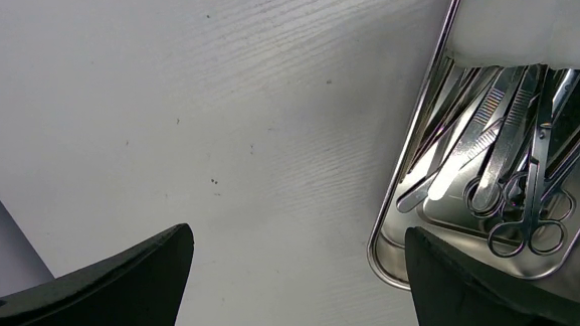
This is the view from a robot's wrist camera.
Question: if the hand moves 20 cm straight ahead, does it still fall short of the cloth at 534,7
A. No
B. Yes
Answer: A.

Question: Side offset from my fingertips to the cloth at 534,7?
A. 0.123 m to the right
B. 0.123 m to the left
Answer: A.

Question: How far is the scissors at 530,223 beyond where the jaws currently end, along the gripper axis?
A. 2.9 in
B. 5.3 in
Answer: A.

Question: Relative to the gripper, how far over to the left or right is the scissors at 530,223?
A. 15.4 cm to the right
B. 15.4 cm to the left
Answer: A.

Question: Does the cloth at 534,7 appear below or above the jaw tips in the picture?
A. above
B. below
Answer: A.

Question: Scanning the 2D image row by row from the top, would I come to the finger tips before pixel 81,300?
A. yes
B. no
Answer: A.

